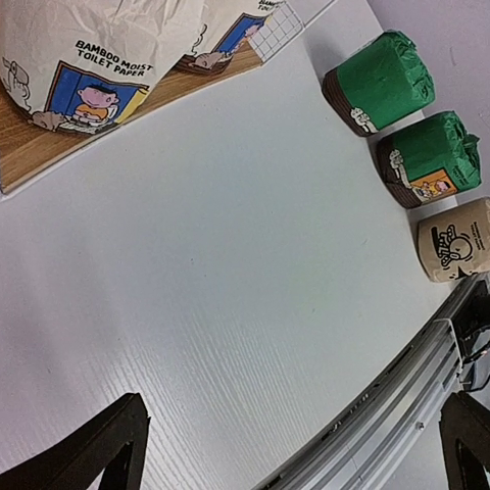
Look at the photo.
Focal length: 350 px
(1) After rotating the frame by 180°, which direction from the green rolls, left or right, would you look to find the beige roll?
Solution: left
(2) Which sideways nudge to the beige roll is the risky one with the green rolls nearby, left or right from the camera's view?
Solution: left
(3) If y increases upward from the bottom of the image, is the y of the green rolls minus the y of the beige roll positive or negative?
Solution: positive
